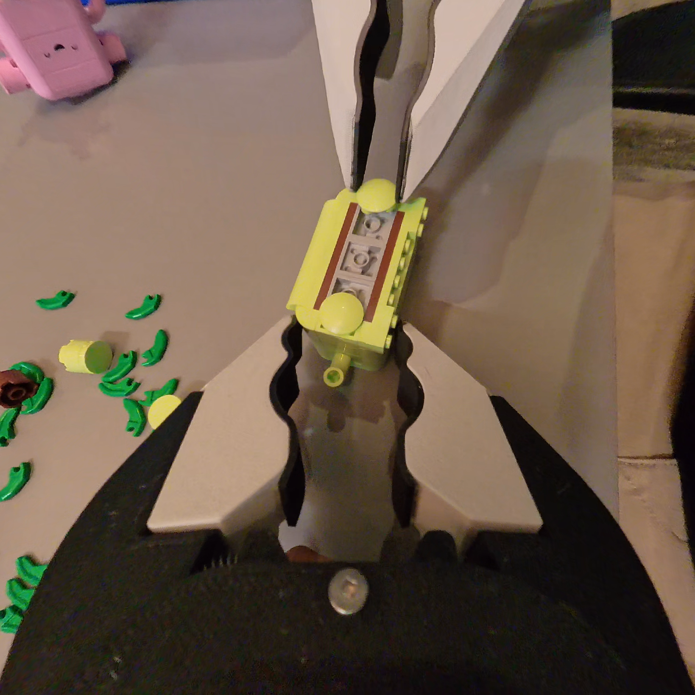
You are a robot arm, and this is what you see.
From the viewpoint of this photo, the pink lego planter @ <40, 34> is 19.9 centimeters away.
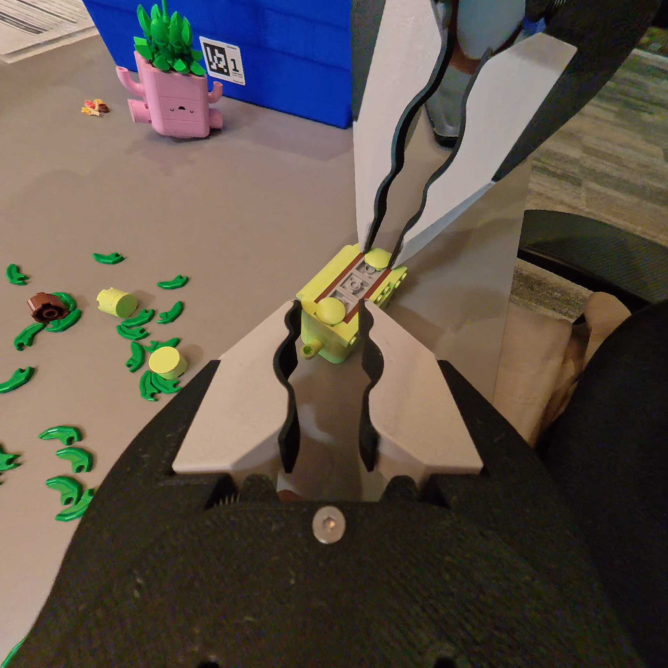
From the viewpoint of this photo, the tabletop @ <216, 202> is 23.5 centimeters away.
